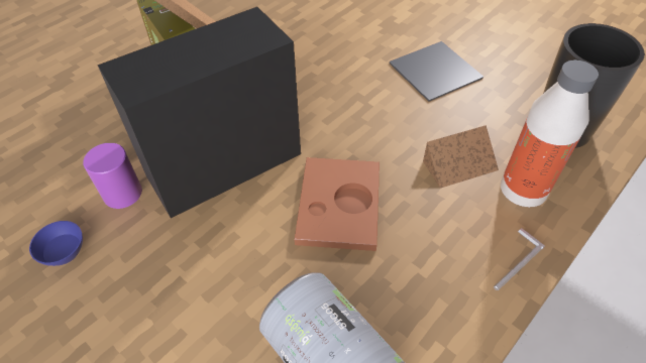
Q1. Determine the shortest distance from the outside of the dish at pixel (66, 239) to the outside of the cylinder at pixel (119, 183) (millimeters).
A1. about 40 millimetres

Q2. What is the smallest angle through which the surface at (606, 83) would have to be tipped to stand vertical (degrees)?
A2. about 2 degrees

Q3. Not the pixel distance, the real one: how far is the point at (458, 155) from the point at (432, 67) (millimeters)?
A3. about 177 millimetres

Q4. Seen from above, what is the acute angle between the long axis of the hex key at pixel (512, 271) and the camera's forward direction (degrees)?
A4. about 50 degrees

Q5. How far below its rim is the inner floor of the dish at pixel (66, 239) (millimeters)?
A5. about 15 millimetres

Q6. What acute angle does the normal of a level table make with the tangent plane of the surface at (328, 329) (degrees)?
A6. about 89 degrees

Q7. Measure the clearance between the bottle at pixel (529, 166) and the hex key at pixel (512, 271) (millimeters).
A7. about 32 millimetres

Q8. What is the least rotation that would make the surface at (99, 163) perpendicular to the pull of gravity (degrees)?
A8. about 0 degrees

